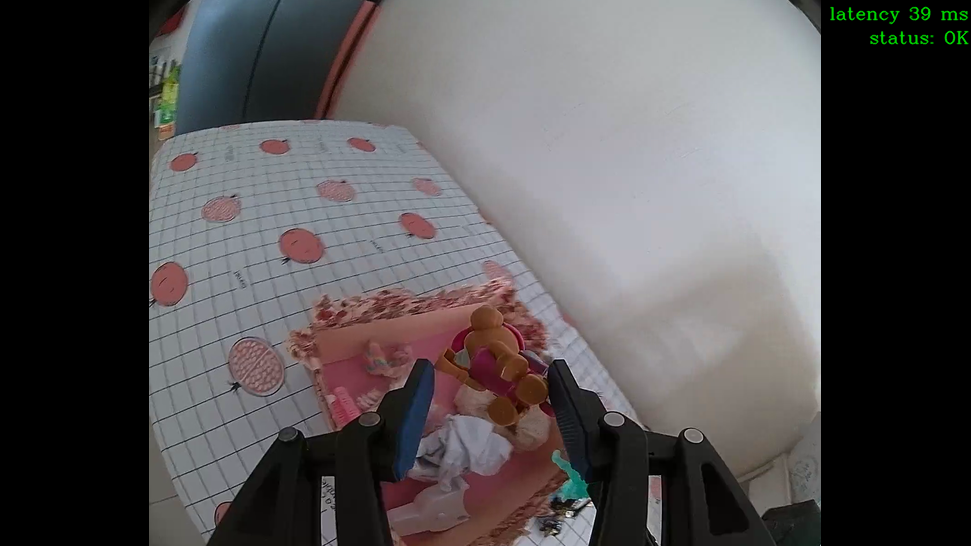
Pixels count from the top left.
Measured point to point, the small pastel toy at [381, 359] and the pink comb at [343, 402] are 0.061 meters apart.
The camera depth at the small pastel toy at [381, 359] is 0.265 meters.
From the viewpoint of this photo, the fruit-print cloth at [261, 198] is 0.340 meters away.
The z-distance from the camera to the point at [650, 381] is 0.513 meters.
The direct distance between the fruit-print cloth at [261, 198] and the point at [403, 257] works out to 0.272 meters.
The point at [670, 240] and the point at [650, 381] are 0.314 meters apart.
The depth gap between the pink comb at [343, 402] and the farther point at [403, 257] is 0.208 meters.
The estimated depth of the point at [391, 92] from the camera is 0.828 meters.
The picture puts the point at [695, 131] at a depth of 0.338 meters.
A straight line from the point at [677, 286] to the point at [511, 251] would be 0.358 meters long.
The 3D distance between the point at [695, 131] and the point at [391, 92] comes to 0.941 meters.
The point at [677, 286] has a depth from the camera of 0.437 meters.
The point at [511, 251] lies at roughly 0.622 meters from the camera.
